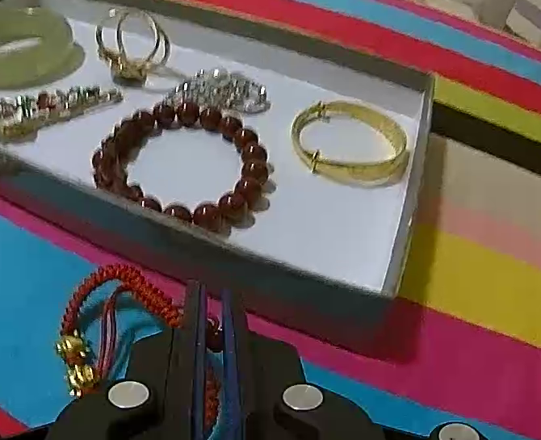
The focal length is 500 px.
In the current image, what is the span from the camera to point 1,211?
184mm

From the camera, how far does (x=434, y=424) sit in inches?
6.00

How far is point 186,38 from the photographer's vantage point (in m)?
0.297

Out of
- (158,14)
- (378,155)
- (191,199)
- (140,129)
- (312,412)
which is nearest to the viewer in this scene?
(312,412)

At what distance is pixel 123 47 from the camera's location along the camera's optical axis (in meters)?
0.295

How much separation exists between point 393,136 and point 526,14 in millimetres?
690

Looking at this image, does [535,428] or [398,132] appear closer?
[535,428]

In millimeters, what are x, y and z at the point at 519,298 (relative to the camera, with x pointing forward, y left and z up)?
(199, -111, -36)

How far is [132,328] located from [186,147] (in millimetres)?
98

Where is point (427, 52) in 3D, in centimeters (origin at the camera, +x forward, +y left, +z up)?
(37.5, -13.0, 13.2)

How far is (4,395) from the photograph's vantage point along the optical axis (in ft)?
0.436

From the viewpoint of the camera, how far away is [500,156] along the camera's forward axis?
0.280 metres

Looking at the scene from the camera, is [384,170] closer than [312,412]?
No

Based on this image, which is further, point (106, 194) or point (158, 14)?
point (158, 14)

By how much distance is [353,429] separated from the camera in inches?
2.90

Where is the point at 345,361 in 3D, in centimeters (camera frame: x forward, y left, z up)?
(16.6, -2.7, -4.9)

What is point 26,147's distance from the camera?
0.211m

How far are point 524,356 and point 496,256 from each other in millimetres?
54

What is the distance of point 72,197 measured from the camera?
0.550 feet

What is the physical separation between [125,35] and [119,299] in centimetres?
21.0

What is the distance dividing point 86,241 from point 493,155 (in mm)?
231

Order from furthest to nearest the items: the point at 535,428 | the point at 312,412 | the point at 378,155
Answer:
the point at 378,155 → the point at 535,428 → the point at 312,412

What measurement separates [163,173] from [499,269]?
15.8cm
